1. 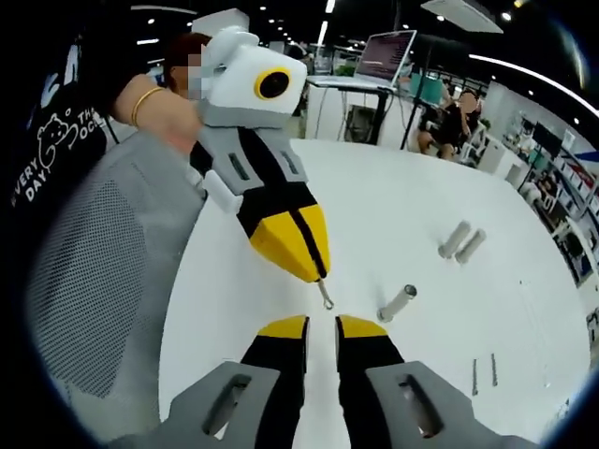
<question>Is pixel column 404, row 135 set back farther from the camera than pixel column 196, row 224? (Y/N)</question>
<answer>Y</answer>
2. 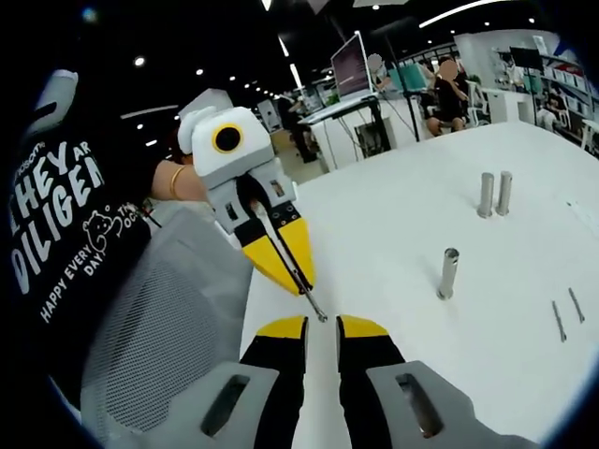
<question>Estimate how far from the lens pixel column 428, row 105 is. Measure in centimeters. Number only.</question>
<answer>182.6</answer>
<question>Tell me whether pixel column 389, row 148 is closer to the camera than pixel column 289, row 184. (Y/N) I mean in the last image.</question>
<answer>N</answer>
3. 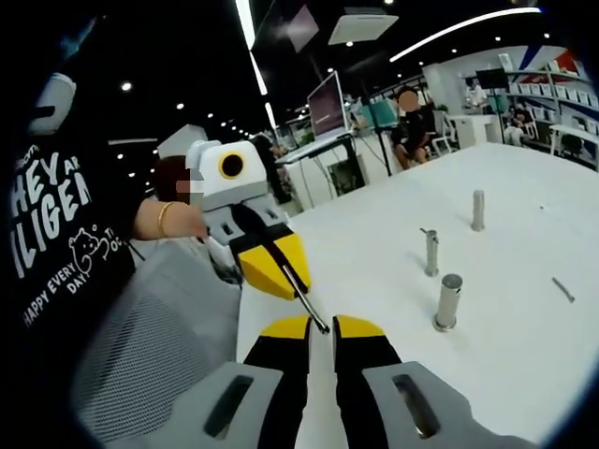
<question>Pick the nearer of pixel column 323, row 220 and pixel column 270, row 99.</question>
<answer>pixel column 323, row 220</answer>
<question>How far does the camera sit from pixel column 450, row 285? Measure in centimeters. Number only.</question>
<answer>12.9</answer>
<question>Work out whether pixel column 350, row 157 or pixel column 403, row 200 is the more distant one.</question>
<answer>pixel column 350, row 157</answer>
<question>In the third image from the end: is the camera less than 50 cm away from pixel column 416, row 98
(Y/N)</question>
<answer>N</answer>
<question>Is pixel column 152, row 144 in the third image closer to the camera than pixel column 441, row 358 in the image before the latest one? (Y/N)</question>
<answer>N</answer>
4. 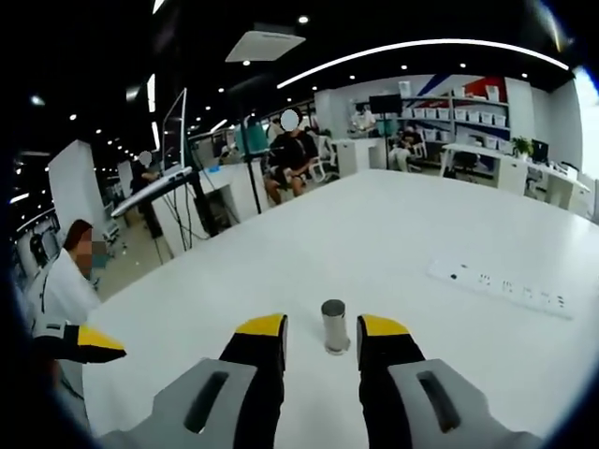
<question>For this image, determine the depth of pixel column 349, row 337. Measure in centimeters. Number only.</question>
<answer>18.1</answer>
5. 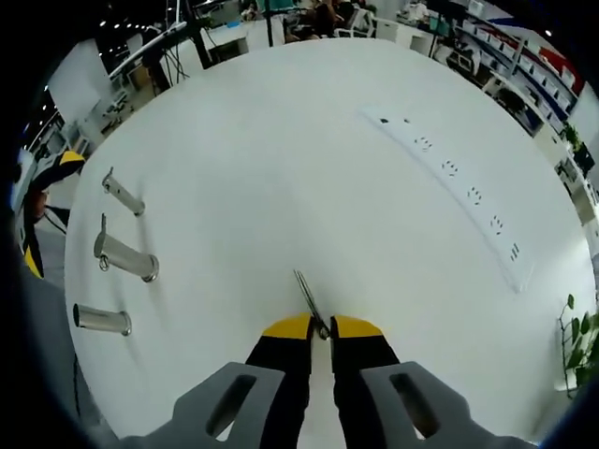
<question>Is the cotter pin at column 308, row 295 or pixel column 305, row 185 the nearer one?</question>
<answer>cotter pin at column 308, row 295</answer>
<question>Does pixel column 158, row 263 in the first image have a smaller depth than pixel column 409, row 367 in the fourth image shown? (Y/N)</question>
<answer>N</answer>
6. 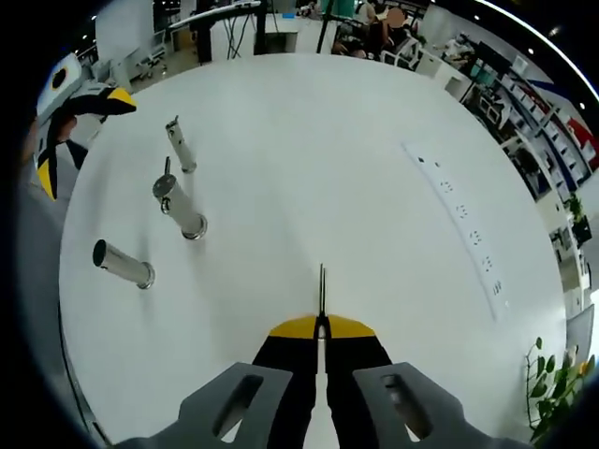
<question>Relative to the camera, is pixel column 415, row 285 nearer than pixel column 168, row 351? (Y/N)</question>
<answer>N</answer>
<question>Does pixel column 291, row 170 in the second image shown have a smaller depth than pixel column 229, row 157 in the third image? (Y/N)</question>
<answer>N</answer>
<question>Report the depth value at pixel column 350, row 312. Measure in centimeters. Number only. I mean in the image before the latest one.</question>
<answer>11.5</answer>
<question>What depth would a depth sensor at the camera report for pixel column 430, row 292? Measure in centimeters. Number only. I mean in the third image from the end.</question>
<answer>21.0</answer>
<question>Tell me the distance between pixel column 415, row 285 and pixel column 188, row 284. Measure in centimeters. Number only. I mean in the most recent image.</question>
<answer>19.9</answer>
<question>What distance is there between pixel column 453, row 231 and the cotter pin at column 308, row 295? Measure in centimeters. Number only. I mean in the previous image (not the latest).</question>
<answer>12.9</answer>
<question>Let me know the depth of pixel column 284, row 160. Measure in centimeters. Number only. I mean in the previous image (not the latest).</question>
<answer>16.4</answer>
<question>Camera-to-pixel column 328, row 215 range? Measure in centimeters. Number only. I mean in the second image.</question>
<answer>37.8</answer>
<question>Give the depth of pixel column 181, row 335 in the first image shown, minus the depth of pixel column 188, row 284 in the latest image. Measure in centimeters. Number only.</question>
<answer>2.0</answer>
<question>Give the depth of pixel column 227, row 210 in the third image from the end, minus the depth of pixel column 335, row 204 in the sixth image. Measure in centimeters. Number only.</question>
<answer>185.6</answer>
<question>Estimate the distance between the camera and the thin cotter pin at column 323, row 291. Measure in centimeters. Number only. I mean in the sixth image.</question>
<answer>15.0</answer>
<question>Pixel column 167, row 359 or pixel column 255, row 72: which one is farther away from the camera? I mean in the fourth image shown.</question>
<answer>pixel column 255, row 72</answer>
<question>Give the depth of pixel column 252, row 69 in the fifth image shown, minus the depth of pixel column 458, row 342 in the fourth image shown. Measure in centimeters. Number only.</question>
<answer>13.3</answer>
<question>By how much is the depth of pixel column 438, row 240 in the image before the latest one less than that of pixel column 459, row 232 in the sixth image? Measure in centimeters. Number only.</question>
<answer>6.7</answer>
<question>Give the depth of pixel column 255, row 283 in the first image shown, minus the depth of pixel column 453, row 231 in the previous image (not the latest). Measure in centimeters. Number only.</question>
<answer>7.4</answer>
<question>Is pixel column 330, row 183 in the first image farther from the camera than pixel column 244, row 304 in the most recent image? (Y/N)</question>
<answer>Y</answer>
